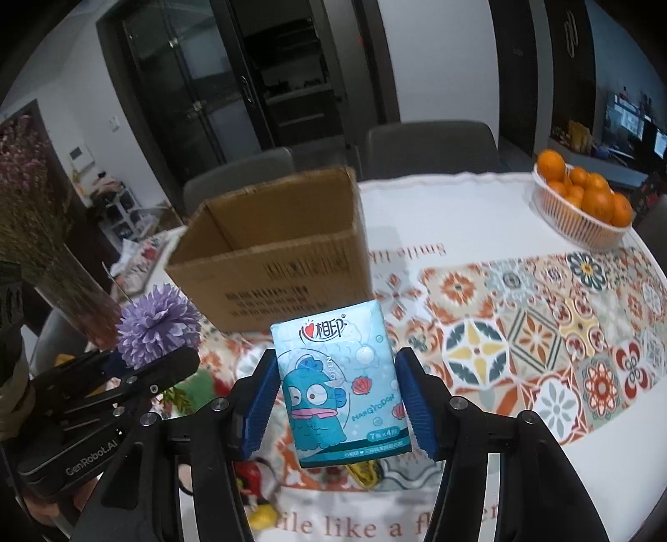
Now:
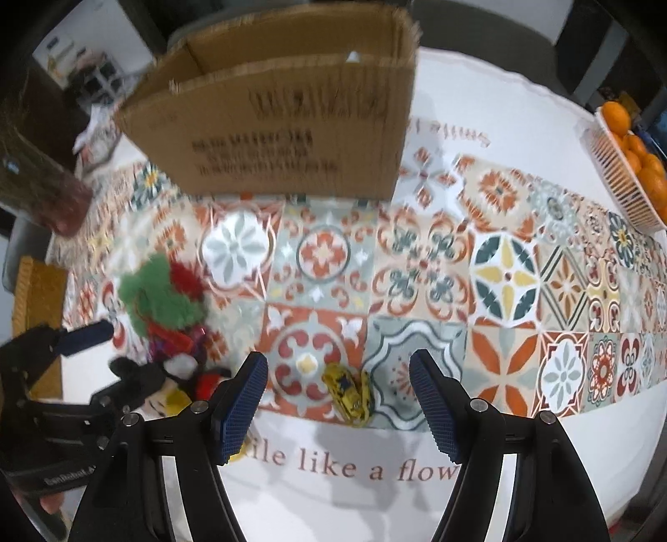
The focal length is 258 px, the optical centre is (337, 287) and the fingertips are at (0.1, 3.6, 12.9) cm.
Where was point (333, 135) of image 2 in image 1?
[320, 287]
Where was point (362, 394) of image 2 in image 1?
[369, 461]
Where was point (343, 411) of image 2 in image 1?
[357, 479]
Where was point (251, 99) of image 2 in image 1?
[264, 268]
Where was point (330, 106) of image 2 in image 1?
[314, 269]
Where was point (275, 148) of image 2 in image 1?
[284, 298]
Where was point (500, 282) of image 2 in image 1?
[470, 357]
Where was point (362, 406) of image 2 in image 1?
[369, 470]
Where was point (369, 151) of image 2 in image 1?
[345, 291]
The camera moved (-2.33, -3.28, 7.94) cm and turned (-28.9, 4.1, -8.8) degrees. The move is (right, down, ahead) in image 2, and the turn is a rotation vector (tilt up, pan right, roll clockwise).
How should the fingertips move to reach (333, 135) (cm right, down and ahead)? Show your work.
Match in image 1: (320, 287)
Lens distortion: significant, but it mostly cancels in the depth
With the camera's turn undone = (320, 287) rotated by (28.9, -4.1, 8.8) degrees = (309, 140)
Shift in x = 309 - 333 = -24 px
Pixels from centre = 309 - 337 = -28 px
Depth = (focal length · move right - pixels from centre · move ahead) / shift = (258 · (-2.33) - (-28) · 7.94) / (-24) = (-601.14 - (-222.32)) / (-24) = -378.82 / (-24) = 15.8 cm
Right of the camera ≈ -0.3 cm
Down from the camera ≈ -10.6 cm
Offset = (right, down, depth) - fingertips = (-0.3, -10.6, 15.8) - (0.1, 3.6, 12.9) = (-0.4, -14.2, 2.9) cm
If I closed now, would that point be between the fingertips? no
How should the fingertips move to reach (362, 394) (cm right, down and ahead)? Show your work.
Match in image 1: (369, 461)
Lens distortion: too large to triangulate
Depth ≈ 18.9 cm
Right of the camera ≈ 1.9 cm
Down from the camera ≈ 8.4 cm
Offset = (right, down, depth) - fingertips = (1.9, 8.4, 18.9) - (0.1, 3.6, 12.9) = (1.8, 4.8, 6.0) cm
If I closed now, would that point be between the fingertips? no
